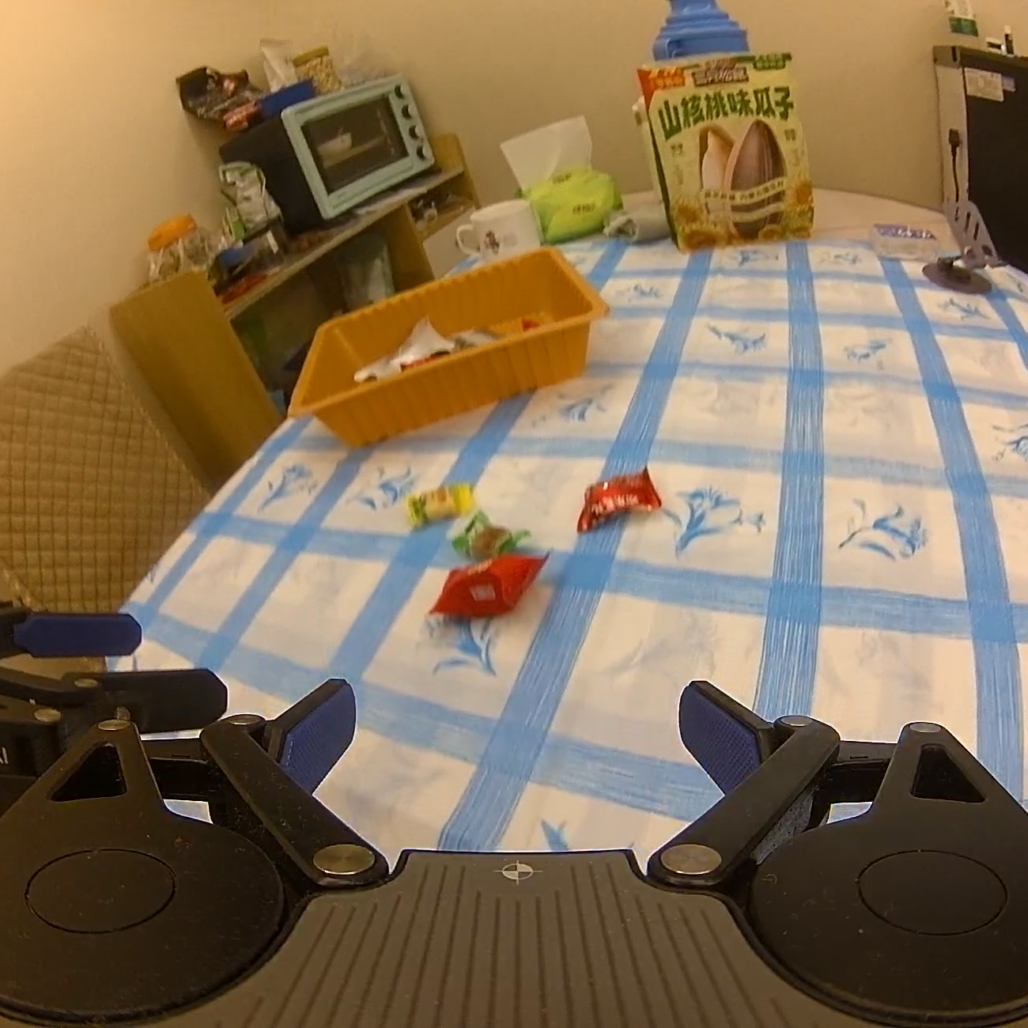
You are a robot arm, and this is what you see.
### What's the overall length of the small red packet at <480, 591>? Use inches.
2.4 in.

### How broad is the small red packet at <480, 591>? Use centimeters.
3.0 cm.

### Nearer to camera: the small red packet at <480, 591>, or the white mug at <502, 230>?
The small red packet.

